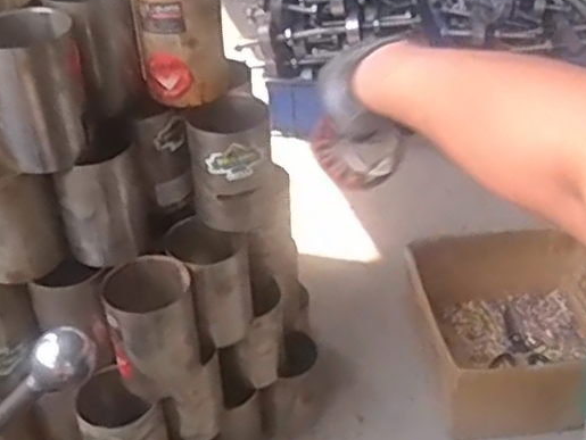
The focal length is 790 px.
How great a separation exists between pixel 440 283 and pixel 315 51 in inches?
23.87

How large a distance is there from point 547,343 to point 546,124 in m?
0.858

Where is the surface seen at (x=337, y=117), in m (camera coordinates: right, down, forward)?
(0.039, -0.089, 0.691)

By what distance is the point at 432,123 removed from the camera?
546mm

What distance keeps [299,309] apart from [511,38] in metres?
0.925

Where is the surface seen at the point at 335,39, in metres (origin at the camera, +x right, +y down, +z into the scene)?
(0.086, -0.371, 1.629)

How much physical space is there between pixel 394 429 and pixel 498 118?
0.775 metres

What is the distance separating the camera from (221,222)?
2.956ft

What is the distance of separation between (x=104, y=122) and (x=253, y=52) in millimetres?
995

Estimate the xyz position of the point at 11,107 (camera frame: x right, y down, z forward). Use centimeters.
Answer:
(-25.9, -10.4, 74.0)

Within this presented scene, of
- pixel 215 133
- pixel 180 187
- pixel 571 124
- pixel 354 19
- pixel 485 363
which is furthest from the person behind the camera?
pixel 354 19

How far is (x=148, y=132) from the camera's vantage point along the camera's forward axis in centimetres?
85.8

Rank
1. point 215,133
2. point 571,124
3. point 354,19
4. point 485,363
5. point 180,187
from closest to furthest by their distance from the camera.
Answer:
point 571,124, point 215,133, point 180,187, point 485,363, point 354,19

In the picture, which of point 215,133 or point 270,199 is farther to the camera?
point 270,199

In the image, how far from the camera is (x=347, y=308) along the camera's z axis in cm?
124.4

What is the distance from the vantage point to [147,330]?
82.5 centimetres

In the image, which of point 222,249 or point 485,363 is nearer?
point 222,249

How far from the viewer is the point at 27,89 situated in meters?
0.733

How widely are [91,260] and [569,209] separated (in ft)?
1.828

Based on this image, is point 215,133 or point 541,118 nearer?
point 541,118

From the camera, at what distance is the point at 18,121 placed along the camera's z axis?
29.54 inches

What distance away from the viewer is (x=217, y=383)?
964 millimetres

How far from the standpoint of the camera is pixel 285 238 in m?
1.023
